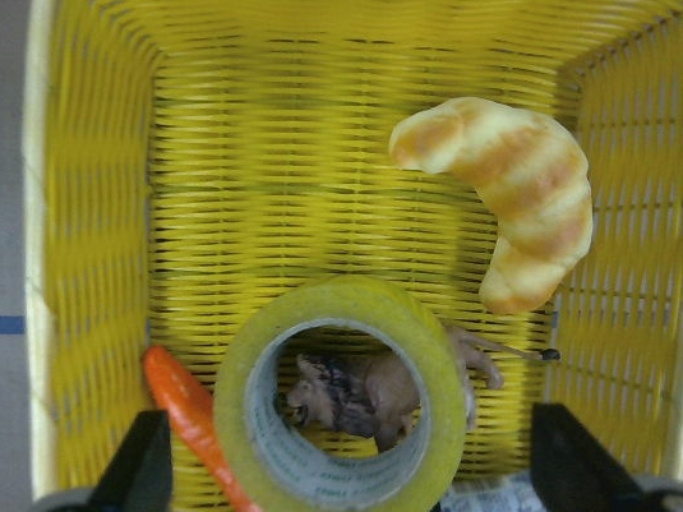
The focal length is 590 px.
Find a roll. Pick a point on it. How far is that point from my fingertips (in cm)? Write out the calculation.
Where the fingertips would meet: at (346, 421), depth ≈ 16.0 cm
Roll: at (284, 473), depth ≈ 26.4 cm
Forward = object depth − fingertip depth = 26.4 − 16.0 = 10.4 cm
Right of the fingertips ≈ -2.0 cm
Down from the fingertips ≈ 6.1 cm
Distance = √(forward² + right² + down²) = √(10.4² + (-2.0)² + 6.1²) = 12.2 cm
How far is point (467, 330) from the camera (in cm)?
31.9
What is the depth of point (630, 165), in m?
0.28
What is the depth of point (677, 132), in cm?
25.2
